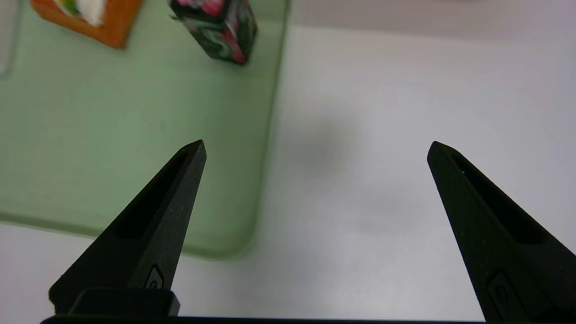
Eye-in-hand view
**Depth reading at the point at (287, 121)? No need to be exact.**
Approx. 277 millimeters

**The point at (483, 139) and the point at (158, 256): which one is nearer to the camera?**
The point at (158, 256)

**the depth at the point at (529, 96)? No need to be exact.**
Approx. 267 millimeters

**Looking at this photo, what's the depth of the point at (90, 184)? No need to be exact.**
Approx. 278 millimeters

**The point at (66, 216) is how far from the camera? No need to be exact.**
Approx. 275 millimeters

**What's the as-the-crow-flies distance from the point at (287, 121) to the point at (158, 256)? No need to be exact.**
Approx. 210 millimeters

